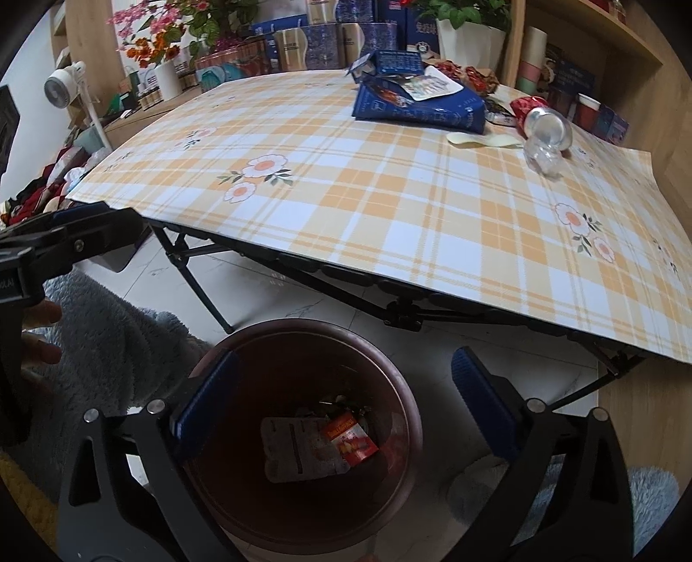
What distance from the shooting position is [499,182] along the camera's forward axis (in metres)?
0.184

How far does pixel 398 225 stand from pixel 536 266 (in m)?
0.091

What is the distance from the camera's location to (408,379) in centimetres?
56.9

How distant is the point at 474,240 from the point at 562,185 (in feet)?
0.533

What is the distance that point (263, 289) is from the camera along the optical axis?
73.4cm

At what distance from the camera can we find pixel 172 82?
75.9 centimetres

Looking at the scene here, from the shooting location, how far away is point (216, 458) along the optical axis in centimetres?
24.0

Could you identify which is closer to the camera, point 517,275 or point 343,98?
point 517,275

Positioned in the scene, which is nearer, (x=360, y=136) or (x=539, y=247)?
(x=539, y=247)

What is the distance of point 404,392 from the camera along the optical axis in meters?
0.238

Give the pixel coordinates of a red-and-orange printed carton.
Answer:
[353,441]

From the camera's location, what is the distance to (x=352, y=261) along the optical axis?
0.140m

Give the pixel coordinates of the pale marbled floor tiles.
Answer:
[346, 311]

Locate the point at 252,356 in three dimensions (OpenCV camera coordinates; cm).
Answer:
(-11.5, 9.6, 30.3)

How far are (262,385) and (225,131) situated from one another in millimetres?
351

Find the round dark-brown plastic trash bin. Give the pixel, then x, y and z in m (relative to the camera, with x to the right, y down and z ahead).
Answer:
[303,432], at (-0.068, 0.246, 0.367)

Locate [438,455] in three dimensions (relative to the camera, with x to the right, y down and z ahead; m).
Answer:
(0.200, 0.388, 0.459)

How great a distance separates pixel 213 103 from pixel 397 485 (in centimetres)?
66.1

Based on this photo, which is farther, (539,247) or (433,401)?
(433,401)

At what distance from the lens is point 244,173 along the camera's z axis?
202 mm
